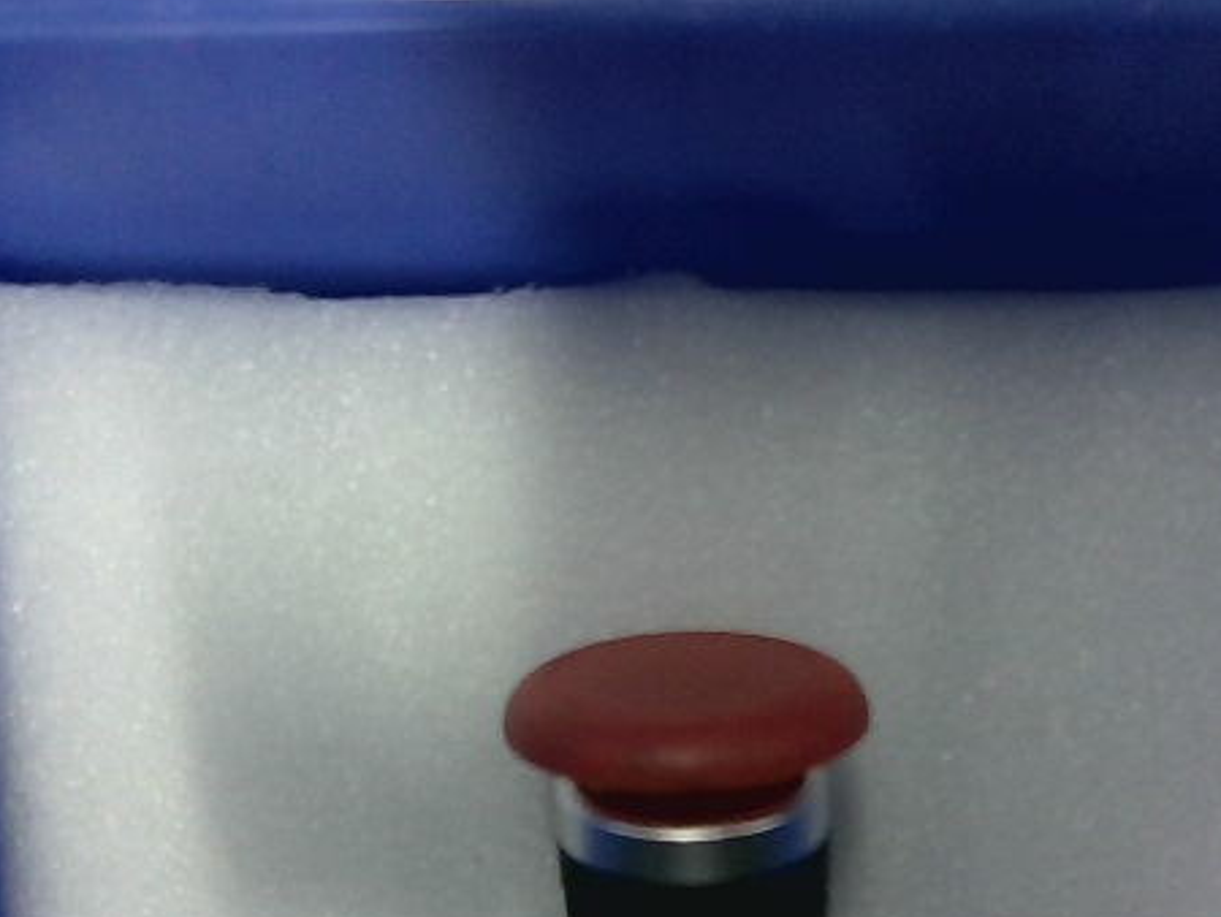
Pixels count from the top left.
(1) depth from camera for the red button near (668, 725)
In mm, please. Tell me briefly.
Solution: The range from the camera to the red button near (668, 725) is 121 millimeters.
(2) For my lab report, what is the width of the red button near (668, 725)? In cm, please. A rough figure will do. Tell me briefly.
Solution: The breadth of the red button near (668, 725) is about 4 centimeters.
